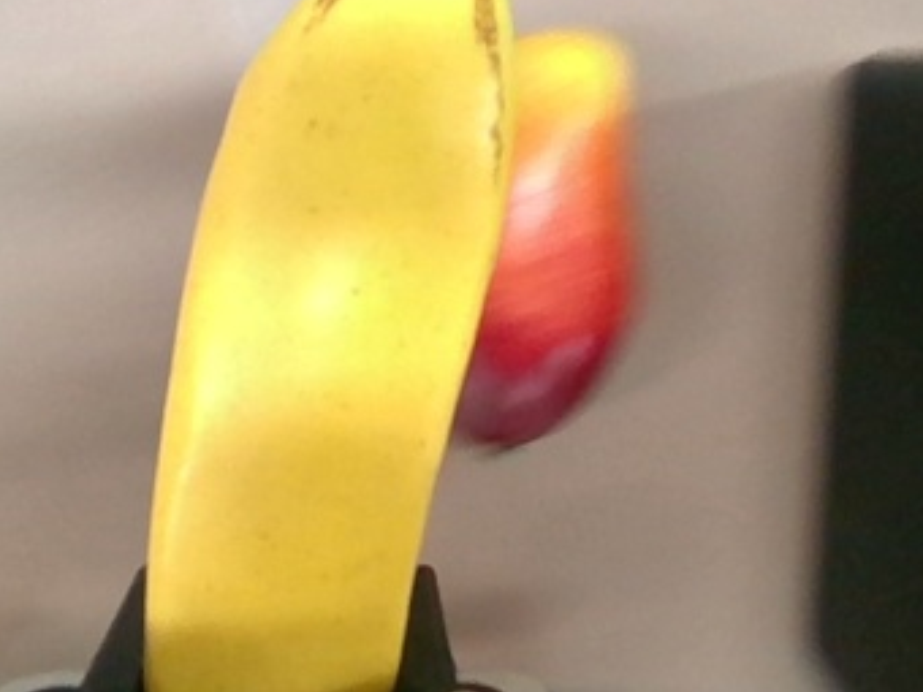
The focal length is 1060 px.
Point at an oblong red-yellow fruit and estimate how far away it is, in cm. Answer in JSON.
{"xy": [566, 286], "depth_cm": 28.2}
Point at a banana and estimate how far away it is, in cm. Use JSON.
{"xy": [348, 232], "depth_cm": 11.5}
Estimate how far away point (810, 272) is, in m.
0.345
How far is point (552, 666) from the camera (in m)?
0.371
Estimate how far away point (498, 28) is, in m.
0.117
